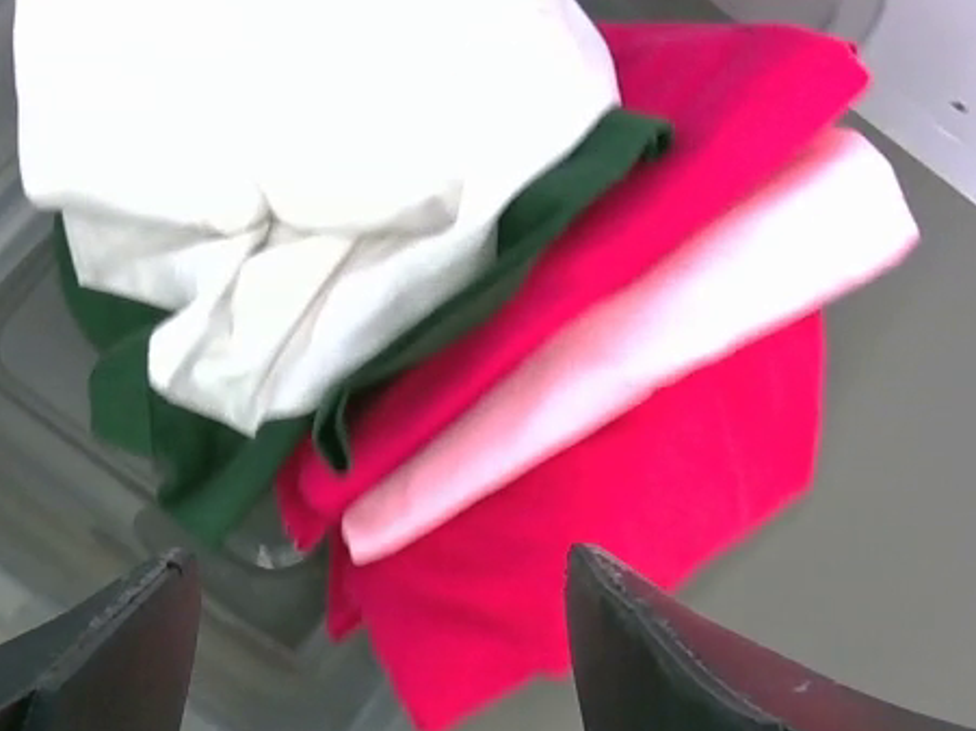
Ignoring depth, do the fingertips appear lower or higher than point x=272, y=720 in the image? higher
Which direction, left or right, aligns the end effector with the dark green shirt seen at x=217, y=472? left
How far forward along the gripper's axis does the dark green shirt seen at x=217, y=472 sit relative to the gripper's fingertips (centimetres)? approximately 13 centimetres
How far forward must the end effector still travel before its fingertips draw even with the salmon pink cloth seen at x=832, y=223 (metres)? approximately 0.14 metres
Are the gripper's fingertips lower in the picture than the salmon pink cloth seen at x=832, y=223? yes
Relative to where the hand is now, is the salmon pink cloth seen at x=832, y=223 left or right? right
